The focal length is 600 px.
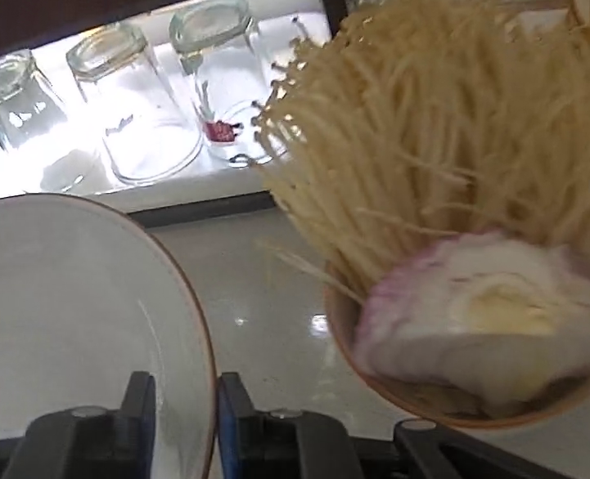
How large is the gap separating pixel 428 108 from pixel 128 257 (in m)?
0.108

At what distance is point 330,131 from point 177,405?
10.4 cm

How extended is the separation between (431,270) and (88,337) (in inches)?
4.08

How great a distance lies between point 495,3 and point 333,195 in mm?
98

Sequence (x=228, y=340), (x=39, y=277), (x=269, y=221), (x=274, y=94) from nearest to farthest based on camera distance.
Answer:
1. (x=39, y=277)
2. (x=274, y=94)
3. (x=228, y=340)
4. (x=269, y=221)

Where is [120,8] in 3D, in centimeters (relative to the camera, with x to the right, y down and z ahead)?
(-9.2, -12.8, 30.5)

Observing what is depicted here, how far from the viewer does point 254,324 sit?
0.289 metres

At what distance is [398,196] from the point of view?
200 mm

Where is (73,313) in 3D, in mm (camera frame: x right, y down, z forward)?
(-68, 23, 178)

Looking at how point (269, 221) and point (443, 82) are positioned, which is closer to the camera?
point (443, 82)

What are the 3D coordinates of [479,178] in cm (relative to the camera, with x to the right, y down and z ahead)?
(6.2, -2.0, 19.6)

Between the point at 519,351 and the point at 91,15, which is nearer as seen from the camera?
the point at 519,351

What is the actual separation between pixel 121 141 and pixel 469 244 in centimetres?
26.8

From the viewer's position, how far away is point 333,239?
0.208 meters

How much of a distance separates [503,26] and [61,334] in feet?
0.615

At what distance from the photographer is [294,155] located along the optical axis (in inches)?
8.34

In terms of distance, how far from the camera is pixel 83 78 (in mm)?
325

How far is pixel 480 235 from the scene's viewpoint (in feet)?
0.578

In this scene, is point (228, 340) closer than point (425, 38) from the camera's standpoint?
No

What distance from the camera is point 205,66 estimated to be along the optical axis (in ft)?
1.043

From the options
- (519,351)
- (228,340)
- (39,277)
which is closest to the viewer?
(519,351)

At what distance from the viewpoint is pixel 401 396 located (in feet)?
0.606

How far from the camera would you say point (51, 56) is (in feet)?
1.121
